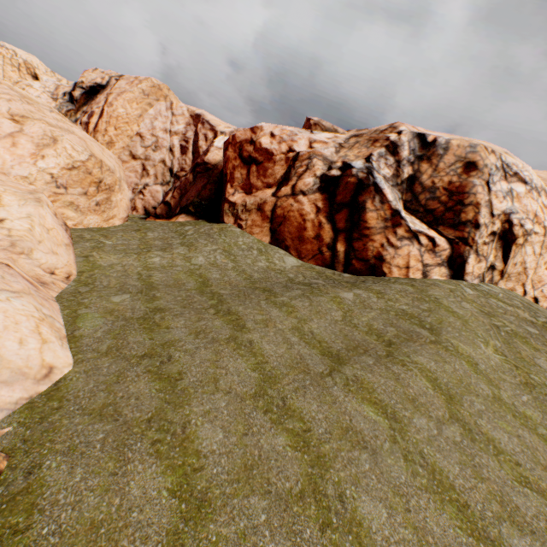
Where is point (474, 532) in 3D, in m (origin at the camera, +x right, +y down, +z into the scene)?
(4.75, 6.10, 6.45)

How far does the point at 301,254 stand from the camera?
24.5m

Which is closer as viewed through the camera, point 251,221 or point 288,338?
point 288,338

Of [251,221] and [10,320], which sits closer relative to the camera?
[10,320]

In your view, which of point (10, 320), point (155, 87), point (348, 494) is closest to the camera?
point (348, 494)

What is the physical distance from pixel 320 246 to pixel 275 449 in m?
18.3

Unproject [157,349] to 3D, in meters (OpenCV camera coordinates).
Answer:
(-4.33, 2.83, 10.23)

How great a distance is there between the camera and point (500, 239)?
72.3 feet

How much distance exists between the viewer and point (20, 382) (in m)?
7.62

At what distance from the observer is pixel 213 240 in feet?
77.6

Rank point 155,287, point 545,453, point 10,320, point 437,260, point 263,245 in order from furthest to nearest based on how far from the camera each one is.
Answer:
point 263,245 > point 437,260 > point 155,287 > point 545,453 > point 10,320

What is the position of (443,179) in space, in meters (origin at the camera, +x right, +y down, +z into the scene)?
(13.91, -7.67, 22.42)

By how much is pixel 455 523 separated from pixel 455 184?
22.8 m

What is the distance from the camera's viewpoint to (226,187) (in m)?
30.0

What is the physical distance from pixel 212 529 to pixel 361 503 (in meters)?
3.44

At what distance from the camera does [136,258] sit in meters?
19.0

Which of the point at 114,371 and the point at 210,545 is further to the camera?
the point at 114,371

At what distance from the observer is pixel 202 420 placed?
24.8 feet

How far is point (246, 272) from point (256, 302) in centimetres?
563

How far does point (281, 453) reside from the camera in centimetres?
714

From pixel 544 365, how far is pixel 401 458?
12.1 meters

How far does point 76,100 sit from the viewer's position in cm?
6359

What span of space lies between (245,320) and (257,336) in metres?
1.31
